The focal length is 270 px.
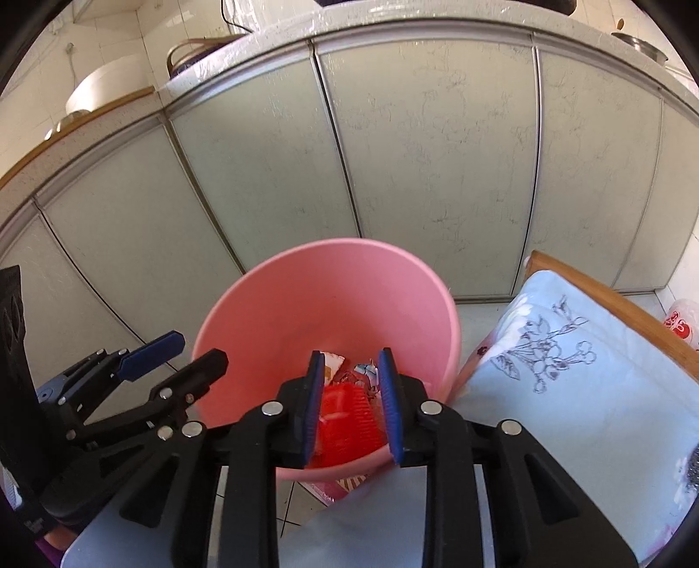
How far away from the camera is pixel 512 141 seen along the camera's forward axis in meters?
0.383

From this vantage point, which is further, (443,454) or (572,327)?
(572,327)

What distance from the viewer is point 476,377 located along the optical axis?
0.501 ft

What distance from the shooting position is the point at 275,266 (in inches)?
10.91

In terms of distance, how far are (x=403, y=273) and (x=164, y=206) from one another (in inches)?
21.38

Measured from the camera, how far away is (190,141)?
18.65 inches

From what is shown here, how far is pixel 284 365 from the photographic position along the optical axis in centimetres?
32.5

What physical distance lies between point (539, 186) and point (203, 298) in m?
0.823

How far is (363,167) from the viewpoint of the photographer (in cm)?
49.4

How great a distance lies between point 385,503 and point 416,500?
0.056ft

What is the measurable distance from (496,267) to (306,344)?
1.699ft

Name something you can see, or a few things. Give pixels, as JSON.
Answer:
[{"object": "flowered cushion", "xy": [590, 376]}]

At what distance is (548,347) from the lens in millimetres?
150

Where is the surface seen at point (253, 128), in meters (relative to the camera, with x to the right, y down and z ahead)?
(-0.197, -0.324, 0.451)

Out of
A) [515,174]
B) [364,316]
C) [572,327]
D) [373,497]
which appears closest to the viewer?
[373,497]

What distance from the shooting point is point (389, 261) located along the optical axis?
252mm

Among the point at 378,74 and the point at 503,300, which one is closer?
the point at 378,74

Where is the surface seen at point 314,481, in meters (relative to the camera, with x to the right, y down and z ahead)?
(-0.021, 0.112, 0.126)
